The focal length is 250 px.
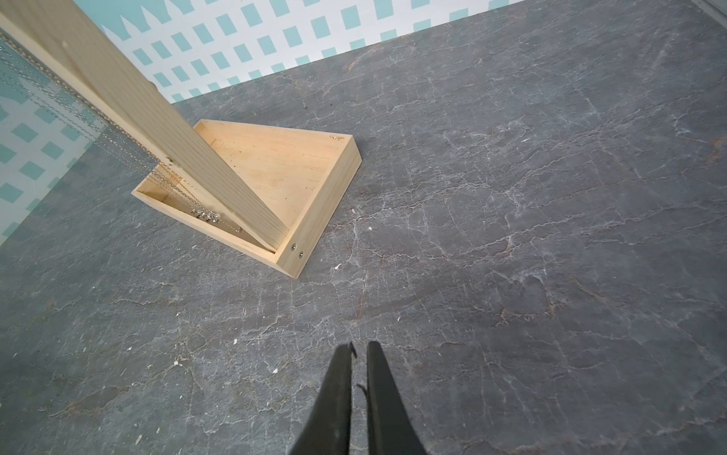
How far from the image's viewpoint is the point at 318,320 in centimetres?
22.5

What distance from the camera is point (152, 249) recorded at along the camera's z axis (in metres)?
0.35

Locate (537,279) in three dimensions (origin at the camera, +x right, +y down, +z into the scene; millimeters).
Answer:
(135, 41, 191)

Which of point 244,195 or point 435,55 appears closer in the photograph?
point 244,195

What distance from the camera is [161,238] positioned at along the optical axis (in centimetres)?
35.6

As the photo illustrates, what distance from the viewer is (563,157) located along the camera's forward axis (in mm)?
237

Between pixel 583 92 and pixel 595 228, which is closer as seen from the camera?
pixel 595 228

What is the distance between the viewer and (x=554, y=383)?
15.8cm

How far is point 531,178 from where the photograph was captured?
235 millimetres

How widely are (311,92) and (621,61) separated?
407 millimetres

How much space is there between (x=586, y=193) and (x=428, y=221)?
131 mm

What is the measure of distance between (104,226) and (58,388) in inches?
9.35

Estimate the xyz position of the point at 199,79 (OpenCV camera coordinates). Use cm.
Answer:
(-37.4, -31.0, 60.0)

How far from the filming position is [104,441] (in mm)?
226

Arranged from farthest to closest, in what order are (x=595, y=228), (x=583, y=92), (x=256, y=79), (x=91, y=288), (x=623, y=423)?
1. (x=256, y=79)
2. (x=91, y=288)
3. (x=583, y=92)
4. (x=595, y=228)
5. (x=623, y=423)

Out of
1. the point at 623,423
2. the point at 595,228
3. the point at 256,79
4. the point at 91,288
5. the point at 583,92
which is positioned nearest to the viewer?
the point at 623,423

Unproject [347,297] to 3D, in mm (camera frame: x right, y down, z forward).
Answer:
(-9, 64, 228)

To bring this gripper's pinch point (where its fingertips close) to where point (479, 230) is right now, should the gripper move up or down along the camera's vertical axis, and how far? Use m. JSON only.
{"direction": "up", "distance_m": 0.042}

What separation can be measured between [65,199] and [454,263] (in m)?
0.75

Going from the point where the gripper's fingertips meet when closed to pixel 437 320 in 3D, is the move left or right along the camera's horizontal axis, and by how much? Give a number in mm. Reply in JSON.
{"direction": "right", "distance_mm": 61}

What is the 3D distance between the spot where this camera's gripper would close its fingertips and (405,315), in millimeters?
119

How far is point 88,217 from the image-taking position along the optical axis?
0.45 metres

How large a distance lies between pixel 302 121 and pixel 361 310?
0.30 meters

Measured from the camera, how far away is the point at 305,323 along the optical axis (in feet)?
0.74

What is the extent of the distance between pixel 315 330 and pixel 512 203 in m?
0.20

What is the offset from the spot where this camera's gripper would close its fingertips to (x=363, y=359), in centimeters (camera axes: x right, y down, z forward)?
(0.4, 5.0, 10.3)

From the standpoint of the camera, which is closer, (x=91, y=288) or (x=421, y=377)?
(x=421, y=377)
